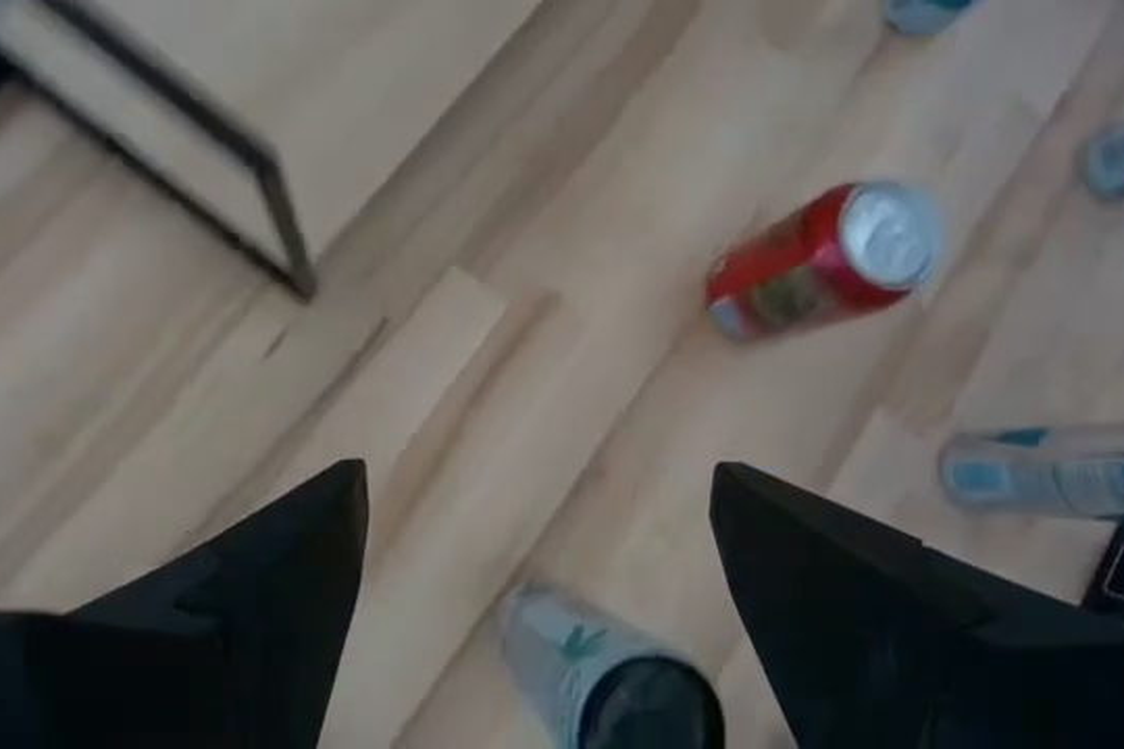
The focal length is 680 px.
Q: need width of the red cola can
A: ~5.9 cm
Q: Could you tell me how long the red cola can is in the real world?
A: ~12.3 cm
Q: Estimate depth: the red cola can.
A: ~31.4 cm
